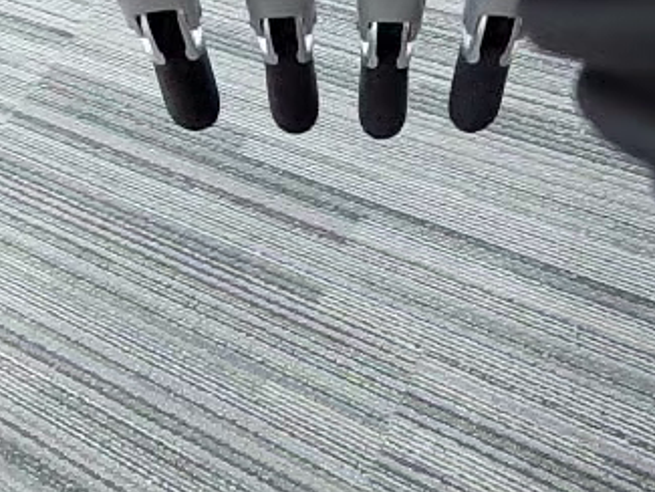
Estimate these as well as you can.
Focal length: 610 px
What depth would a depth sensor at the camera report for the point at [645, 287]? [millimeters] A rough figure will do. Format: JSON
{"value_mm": 450}
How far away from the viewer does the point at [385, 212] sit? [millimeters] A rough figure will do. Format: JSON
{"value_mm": 519}
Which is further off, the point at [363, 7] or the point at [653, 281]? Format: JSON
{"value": "point at [653, 281]"}
